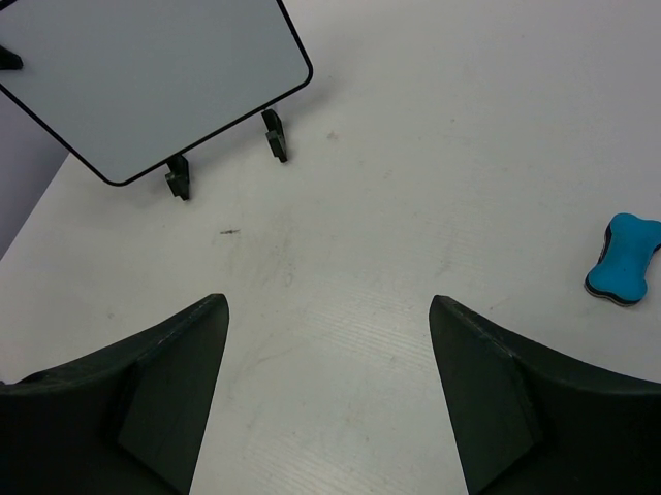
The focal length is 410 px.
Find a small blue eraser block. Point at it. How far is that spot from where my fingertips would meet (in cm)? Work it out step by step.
Where the fingertips would meet: at (320, 297), depth ~ 14.9 cm
Small blue eraser block: at (632, 239), depth ~ 31.4 cm
Ahead = object depth - fingertip depth = 31.4 - 14.9 = 16.5 cm
Right of the fingertips ~ 24.1 cm
Down from the fingertips ~ -2.4 cm
Distance = sqrt(ahead**2 + right**2 + down**2) = sqrt(16.5**2 + 24.1**2 + (-2.4)**2) = 29.3 cm
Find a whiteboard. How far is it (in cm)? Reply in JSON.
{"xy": [131, 81], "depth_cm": 44.5}
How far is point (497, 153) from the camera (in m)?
0.408
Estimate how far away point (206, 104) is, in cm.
48.6
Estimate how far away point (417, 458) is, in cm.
32.7
